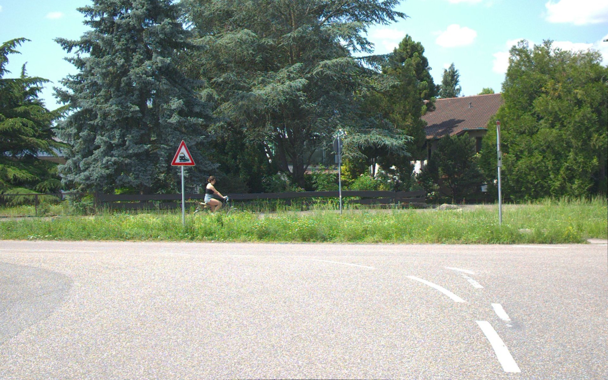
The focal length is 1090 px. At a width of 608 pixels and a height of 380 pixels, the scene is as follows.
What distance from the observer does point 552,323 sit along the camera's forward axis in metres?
10.7

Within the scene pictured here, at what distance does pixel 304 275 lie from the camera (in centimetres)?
1552

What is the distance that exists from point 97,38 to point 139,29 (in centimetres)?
199

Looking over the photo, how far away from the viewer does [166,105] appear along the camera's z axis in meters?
49.7

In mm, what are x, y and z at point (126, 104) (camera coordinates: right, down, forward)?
(-7805, -3627, 48333)

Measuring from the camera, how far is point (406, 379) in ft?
25.8

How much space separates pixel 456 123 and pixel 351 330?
59.7m

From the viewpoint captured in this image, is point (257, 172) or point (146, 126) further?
point (257, 172)

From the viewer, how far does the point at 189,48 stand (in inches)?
2055

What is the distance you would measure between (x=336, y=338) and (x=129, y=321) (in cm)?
229

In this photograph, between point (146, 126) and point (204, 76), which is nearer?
point (146, 126)

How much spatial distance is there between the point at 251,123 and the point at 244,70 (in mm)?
5024

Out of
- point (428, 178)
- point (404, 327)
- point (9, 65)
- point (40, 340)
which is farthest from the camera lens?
point (9, 65)

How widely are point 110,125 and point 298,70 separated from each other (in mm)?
10679

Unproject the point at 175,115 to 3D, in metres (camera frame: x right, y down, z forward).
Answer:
(-5.68, -3.17, 48.73)

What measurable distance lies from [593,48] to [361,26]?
13919 mm

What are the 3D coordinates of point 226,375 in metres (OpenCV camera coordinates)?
(-0.56, 1.40, 8.05)

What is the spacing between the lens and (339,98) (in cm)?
5623

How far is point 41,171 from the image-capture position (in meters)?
66.7

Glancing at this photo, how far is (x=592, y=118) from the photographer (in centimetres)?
5663

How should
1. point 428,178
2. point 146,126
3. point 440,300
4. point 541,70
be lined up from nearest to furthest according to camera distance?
point 440,300 < point 146,126 < point 541,70 < point 428,178

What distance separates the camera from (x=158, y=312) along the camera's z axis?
11.5 meters

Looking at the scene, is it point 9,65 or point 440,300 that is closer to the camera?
point 440,300
